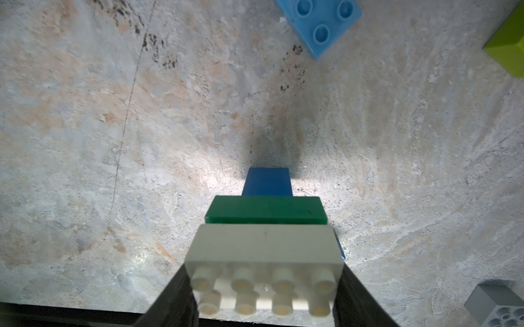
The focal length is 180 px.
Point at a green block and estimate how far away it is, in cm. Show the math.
Location: (257, 209)
Edge pixels: (208, 209), (324, 210)
Size in the image = √((324 − 208)² + (210 − 209)²) = 116 px
True size ≈ 6.2 cm
Depth = focal length × true size ÷ size in the image = 180 × 6.2 ÷ 116 = 9.6 cm
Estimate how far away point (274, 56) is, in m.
0.119
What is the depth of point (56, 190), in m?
0.160
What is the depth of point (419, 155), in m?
0.141
